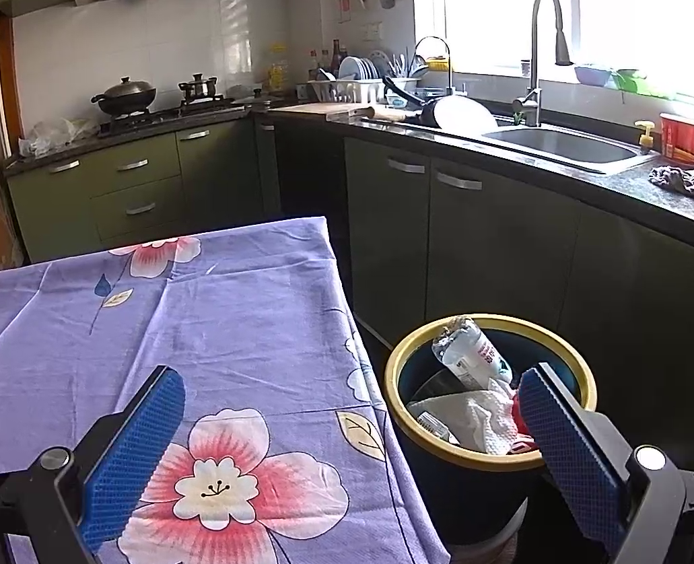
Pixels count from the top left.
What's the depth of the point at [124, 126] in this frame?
Looks like 1.78 meters.
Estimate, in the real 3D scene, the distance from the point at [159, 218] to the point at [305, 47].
Somewhere around 1.28 meters.
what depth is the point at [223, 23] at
Close to 2.06 meters.
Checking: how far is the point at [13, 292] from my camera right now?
Depth: 0.51 meters.
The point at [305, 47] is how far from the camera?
2.14 meters.
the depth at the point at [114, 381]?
The point at [114, 381] sits about 0.37 meters away.
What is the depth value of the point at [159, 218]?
It's roughly 1.89 meters from the lens.
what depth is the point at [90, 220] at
About 1.71 meters.
